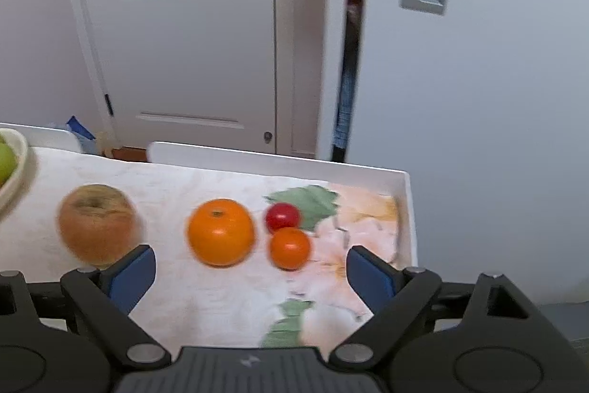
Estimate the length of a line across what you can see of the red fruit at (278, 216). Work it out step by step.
Real span: about 3.1 cm
Edges: (265, 220), (299, 212)
Span in pixels = sqrt((299 - 265)^2 + (220 - 212)^2) = 35 px
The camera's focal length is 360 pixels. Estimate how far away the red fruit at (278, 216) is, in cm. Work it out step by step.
Distance = focal length * real span / span in pixels = 360 * 3.1 / 35 = 31.9 cm
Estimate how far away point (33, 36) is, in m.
1.078
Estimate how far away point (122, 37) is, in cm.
130.0
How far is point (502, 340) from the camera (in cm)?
5.1
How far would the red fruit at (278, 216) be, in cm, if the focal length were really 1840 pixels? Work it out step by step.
Distance = focal length * real span / span in pixels = 1840 * 3.1 / 35 = 163.0 cm
